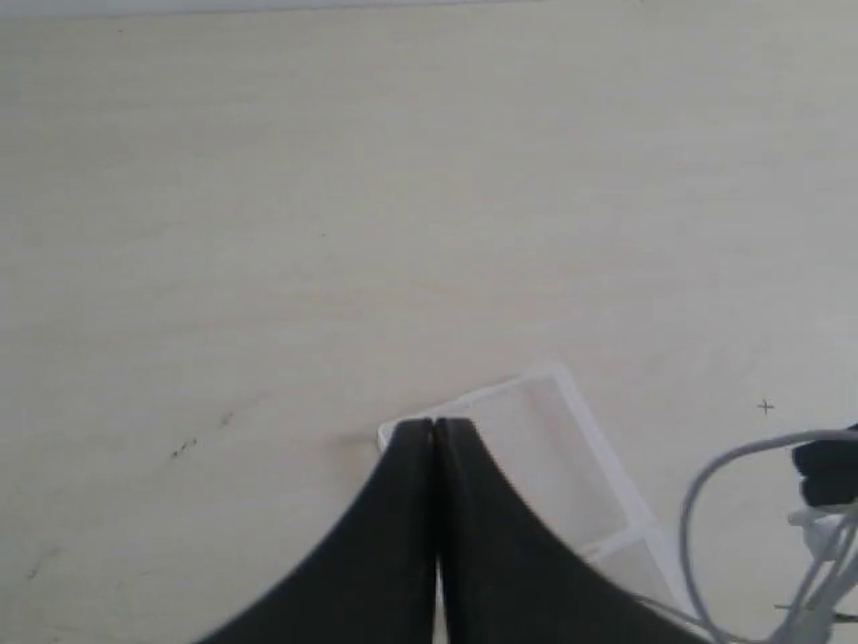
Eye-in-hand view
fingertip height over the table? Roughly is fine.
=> I'd estimate 220 millimetres.
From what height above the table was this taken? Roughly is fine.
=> It's 338 millimetres up.
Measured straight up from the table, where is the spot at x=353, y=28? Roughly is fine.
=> Its height is 0 millimetres.
